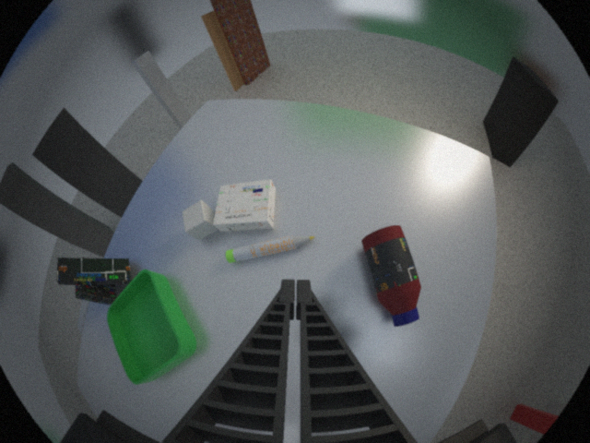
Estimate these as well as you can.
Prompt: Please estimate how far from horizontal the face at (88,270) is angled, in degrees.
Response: 54°

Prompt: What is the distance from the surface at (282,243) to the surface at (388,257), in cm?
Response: 12.5 cm

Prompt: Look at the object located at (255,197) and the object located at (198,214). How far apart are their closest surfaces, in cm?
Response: 0.6 cm

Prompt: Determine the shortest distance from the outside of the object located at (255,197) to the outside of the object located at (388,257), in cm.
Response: 11.6 cm

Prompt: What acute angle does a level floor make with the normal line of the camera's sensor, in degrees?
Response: 64°

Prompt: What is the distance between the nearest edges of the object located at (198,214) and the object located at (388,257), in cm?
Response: 20.2 cm

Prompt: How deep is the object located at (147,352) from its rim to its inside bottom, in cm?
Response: 3.0 cm

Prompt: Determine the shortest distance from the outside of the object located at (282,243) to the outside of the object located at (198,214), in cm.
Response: 4.3 cm

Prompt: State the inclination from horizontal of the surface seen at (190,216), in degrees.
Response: 0°

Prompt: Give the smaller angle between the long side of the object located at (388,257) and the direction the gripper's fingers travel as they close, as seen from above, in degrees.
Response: 78°

